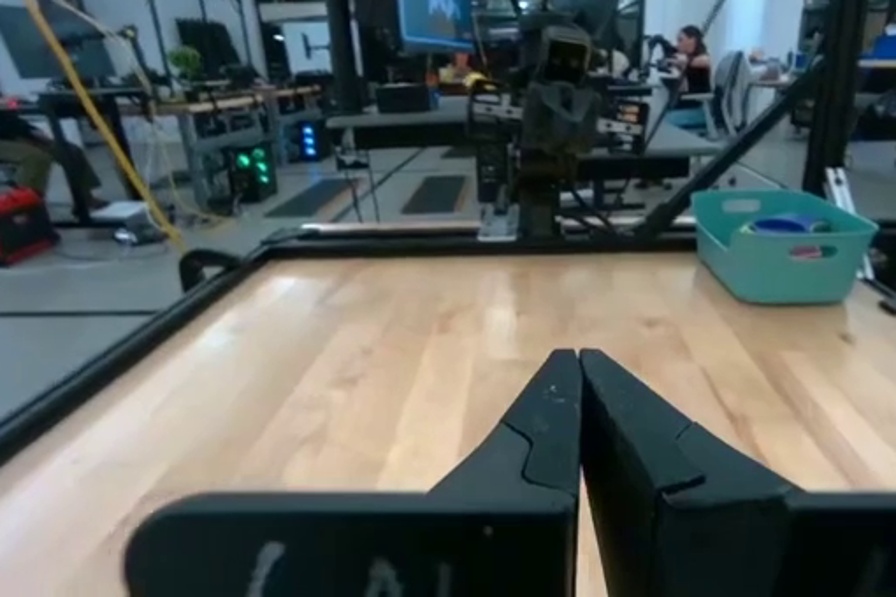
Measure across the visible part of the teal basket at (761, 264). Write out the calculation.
Real span ≈ 17.6 cm
Opposite edges: (698, 246), (868, 246)
Span in the image = 868 - 698 = 170 px
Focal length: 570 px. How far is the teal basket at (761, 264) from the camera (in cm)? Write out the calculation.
Depth = focal length * real span / span in the image = 570 * 17.6 / 170 = 59.0 cm
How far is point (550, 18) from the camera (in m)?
0.58
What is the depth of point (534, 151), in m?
0.71
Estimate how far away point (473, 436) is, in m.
0.39
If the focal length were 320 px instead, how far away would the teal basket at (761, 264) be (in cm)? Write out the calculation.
Depth = focal length * real span / span in the image = 320 * 17.6 / 170 = 33.1 cm
